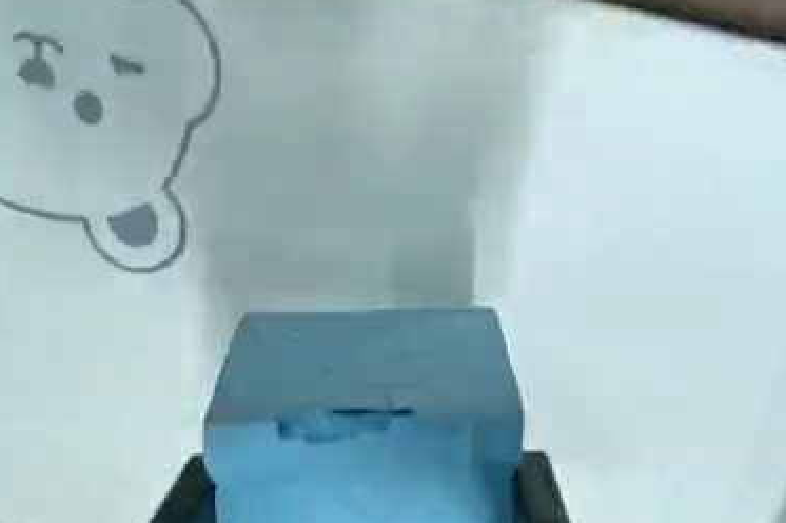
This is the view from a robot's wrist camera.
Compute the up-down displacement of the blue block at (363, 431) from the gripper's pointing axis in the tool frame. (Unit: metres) The end-effector-frame vertical offset from the gripper line to the blue block comes out to 0.020 metres up.
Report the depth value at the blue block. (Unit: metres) The blue block sits 0.130 metres from the camera.
